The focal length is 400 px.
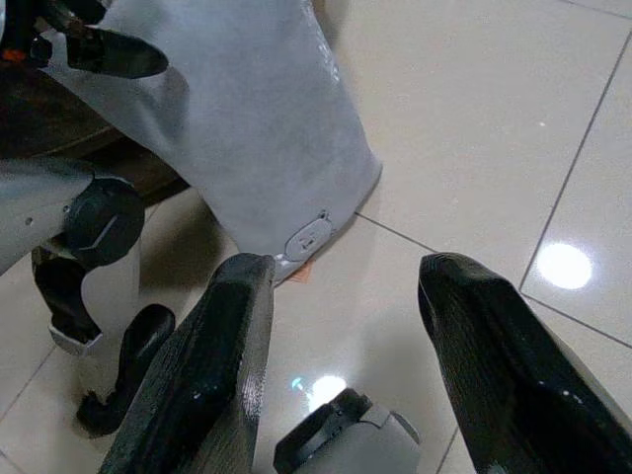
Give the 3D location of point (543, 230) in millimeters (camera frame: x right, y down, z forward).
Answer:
(333, -5, 589)

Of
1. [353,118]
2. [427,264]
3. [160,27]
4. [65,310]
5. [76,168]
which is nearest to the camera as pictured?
[427,264]

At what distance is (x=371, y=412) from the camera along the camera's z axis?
0.962ft

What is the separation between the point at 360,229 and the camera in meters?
0.625

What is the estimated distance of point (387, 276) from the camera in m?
0.596

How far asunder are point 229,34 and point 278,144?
0.381ft

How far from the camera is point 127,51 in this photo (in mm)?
271

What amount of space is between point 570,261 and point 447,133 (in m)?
0.263

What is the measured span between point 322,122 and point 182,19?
0.178 m

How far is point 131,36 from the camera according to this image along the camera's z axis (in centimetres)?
29.7

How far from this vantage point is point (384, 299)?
58.6 centimetres

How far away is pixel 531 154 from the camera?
2.060ft

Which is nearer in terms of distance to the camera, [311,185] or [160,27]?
[160,27]

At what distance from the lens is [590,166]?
2.002 ft

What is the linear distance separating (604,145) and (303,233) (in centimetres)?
48.6

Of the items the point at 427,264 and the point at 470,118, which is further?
the point at 470,118

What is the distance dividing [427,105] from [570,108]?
0.223 m

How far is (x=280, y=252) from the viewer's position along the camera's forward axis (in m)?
0.540

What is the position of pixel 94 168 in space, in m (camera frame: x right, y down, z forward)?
(-0.208, -0.062, 0.378)

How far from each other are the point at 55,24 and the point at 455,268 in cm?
26.7

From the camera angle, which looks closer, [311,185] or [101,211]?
[101,211]

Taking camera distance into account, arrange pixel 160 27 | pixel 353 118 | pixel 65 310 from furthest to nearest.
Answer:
1. pixel 353 118
2. pixel 65 310
3. pixel 160 27

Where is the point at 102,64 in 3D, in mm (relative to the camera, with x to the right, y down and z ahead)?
(-136, -108, 257)
